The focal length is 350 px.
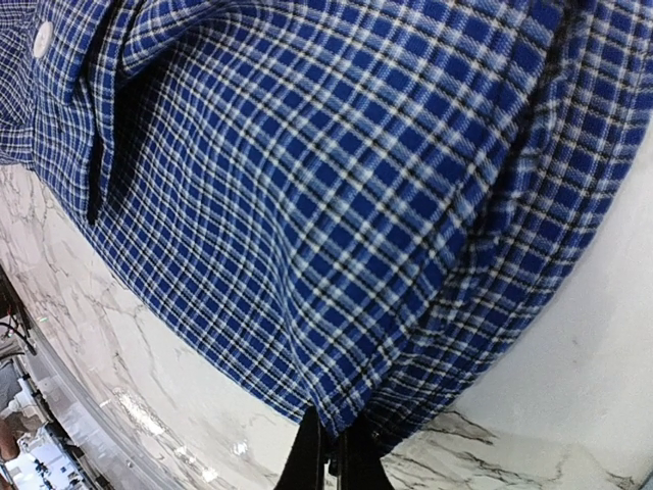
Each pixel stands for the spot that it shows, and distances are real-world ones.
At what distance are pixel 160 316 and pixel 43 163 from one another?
0.260 feet

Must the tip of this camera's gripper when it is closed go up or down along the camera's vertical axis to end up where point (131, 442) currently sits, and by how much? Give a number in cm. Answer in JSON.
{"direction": "down", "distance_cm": 13.3}

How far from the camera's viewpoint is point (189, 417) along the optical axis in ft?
0.53

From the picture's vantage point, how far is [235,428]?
0.14 m

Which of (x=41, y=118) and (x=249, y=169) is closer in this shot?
(x=249, y=169)

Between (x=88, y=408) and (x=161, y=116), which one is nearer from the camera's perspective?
(x=161, y=116)

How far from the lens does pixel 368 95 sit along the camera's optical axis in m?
0.06

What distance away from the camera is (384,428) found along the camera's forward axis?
0.09 m

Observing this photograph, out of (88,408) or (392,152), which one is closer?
(392,152)

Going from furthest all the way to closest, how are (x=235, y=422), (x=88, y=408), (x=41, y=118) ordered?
1. (x=88, y=408)
2. (x=235, y=422)
3. (x=41, y=118)

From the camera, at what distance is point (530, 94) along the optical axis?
50 mm

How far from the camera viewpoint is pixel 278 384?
0.10 meters

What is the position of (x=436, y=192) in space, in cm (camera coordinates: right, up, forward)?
(2.2, 0.9, 6.2)

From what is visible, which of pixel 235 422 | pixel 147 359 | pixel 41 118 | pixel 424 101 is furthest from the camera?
pixel 147 359

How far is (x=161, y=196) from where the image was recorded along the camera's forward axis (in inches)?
3.97

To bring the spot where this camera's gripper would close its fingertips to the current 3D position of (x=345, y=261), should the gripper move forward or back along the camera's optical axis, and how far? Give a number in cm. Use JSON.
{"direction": "back", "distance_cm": 2.2}

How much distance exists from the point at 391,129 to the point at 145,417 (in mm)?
239

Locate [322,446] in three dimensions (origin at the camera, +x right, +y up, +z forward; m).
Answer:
(0.001, -0.046, 0.071)

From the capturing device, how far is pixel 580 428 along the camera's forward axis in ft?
0.21

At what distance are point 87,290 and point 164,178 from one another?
0.456 feet

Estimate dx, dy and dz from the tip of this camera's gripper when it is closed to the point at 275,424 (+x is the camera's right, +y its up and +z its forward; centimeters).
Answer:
(-1.7, -1.8, 2.8)

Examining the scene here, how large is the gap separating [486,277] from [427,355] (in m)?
0.02

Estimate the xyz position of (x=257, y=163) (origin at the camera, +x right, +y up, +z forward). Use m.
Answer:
(-0.014, 0.018, 0.077)

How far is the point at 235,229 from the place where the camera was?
0.300 feet

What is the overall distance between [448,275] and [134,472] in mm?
442

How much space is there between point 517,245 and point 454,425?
0.05m

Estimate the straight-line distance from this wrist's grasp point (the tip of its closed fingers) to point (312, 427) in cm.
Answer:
1.8
